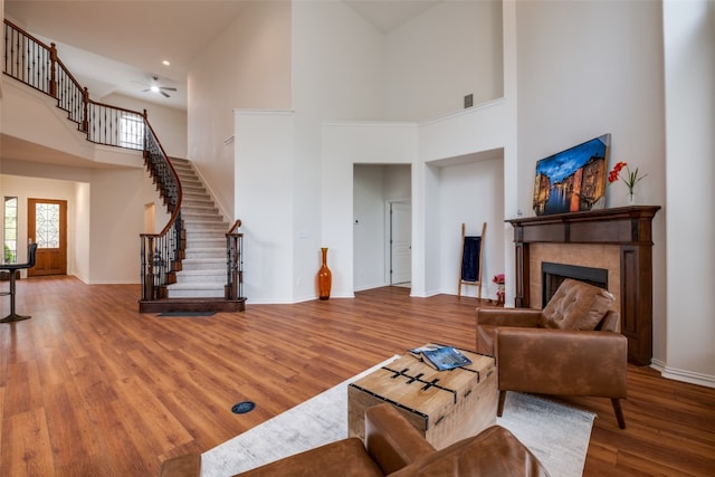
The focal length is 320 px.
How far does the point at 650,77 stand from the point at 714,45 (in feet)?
1.87

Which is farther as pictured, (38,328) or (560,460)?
(38,328)

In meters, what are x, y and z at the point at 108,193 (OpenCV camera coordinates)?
(-6.75, -1.21, 8.77)

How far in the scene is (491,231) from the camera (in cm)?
607

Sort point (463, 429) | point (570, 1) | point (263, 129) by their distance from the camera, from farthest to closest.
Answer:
point (263, 129) → point (570, 1) → point (463, 429)

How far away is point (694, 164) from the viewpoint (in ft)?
8.64

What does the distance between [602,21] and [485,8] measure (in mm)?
3170

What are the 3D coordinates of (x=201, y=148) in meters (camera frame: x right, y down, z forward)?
(-4.14, -2.41, 8.59)

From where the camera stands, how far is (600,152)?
3535 mm

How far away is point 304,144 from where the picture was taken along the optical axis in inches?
237

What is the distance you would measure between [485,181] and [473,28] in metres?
3.02

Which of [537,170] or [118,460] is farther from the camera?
[537,170]

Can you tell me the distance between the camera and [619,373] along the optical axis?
202 centimetres

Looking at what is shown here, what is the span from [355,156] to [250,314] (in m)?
3.48

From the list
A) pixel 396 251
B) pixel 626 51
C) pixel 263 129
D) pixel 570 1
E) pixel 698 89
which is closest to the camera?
pixel 698 89

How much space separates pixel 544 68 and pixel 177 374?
5.72m

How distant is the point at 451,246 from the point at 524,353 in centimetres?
462

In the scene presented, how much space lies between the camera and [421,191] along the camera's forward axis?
6324 millimetres

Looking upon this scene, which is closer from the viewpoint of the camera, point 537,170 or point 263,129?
point 537,170

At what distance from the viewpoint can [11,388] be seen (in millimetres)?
2609

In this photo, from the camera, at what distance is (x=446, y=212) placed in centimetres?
671

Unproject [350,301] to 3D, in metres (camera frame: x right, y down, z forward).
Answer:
(-0.14, 1.17, 6.02)

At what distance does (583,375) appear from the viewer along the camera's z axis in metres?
2.05
